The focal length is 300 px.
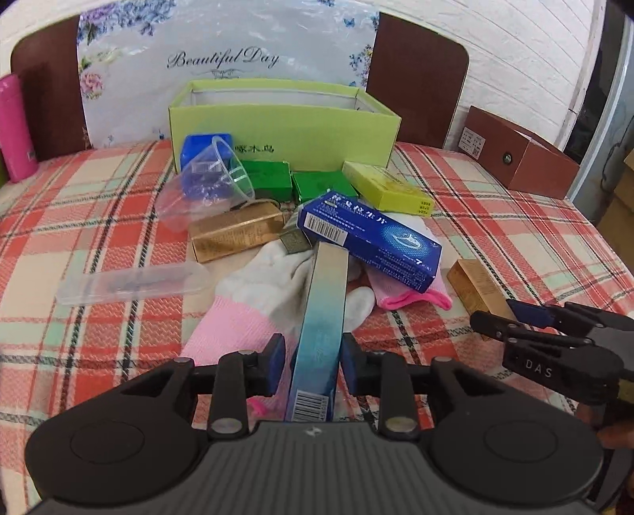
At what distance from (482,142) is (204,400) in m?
0.64

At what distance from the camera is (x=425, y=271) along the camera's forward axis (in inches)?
7.77

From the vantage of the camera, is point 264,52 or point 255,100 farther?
point 255,100

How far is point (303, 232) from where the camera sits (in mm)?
234

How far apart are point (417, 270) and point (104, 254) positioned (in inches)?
10.67

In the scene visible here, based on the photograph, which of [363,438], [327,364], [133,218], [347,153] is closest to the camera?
[363,438]

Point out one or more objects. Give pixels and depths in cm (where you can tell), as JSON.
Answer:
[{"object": "clear case", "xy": [131, 281]}, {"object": "pink bottle", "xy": [14, 127]}, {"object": "blue medicine box", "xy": [369, 242], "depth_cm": 20.8}, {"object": "clear cup", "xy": [206, 186]}, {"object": "yellow-green box", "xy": [388, 186], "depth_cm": 29.0}, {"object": "open lime-green box", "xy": [285, 119], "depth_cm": 30.2}]

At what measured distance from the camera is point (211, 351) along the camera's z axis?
0.553 feet

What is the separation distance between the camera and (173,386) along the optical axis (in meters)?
0.07

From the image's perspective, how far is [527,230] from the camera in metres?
0.39

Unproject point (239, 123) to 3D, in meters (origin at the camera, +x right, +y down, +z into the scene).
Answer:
(-0.082, -0.161, 0.294)

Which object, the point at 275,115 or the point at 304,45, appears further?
the point at 304,45

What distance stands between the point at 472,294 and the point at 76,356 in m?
0.33

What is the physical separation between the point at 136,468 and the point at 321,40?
516mm

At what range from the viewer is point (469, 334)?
22.8 cm

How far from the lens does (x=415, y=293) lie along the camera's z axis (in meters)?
0.22

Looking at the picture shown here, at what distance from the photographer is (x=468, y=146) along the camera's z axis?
1.780ft

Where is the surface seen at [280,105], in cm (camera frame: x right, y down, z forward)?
(-3.6, -17.8, 28.8)
